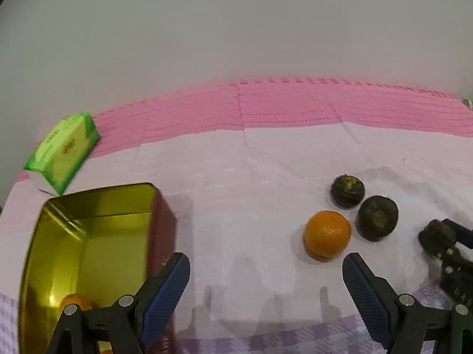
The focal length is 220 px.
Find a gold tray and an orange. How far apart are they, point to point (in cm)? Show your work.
Gold tray: at (96, 243), depth: about 18.3 cm
Orange: at (327, 231), depth: about 16.7 cm
Gap across the image: about 23.5 cm
Depth gap = 18.3 - 16.7 = 1.6 cm
Total distance = sqrt(gap across the image^2 + depth gap^2) = sqrt(23.5^2 + 1.6^2) = 23.6 cm
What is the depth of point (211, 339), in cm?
14.1
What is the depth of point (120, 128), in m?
0.309
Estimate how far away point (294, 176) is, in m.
0.240
